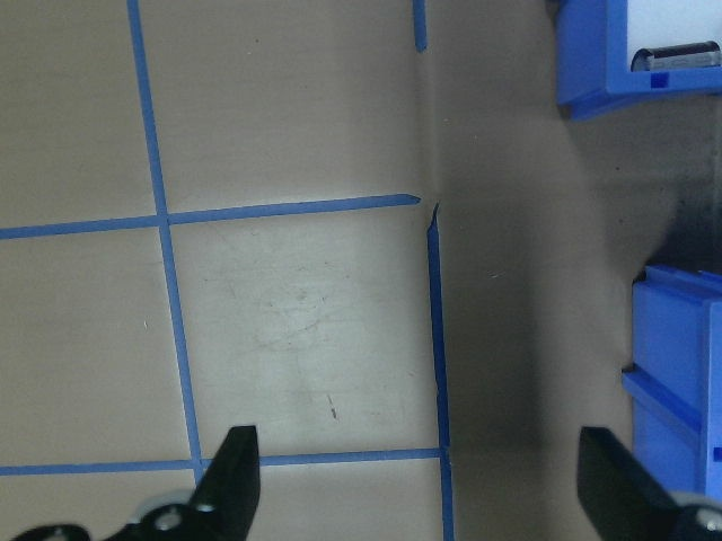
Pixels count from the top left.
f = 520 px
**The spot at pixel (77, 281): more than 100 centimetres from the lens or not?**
no

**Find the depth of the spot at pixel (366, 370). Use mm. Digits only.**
483

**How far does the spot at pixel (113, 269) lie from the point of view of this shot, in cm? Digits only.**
48.4

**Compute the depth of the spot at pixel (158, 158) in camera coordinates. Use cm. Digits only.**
46.5

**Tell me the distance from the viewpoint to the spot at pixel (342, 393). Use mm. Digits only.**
488

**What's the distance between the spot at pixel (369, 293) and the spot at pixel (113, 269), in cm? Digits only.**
23.8

